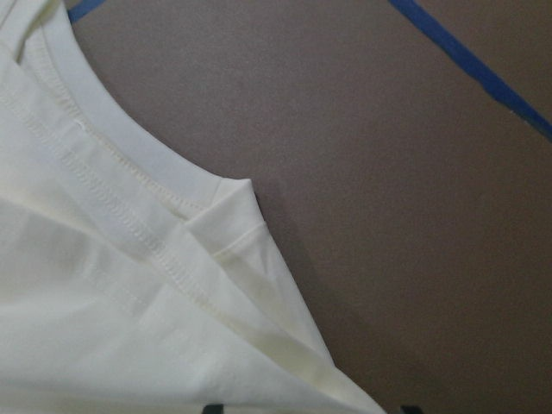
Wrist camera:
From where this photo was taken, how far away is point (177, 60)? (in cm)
About 21.5 centimeters
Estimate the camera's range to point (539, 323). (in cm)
About 16.4 centimeters
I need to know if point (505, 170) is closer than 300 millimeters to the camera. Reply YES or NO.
YES
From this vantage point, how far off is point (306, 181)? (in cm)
About 19.0 centimeters
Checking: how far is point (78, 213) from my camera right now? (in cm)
About 19.8 centimeters
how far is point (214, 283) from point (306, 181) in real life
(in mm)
About 64 millimeters
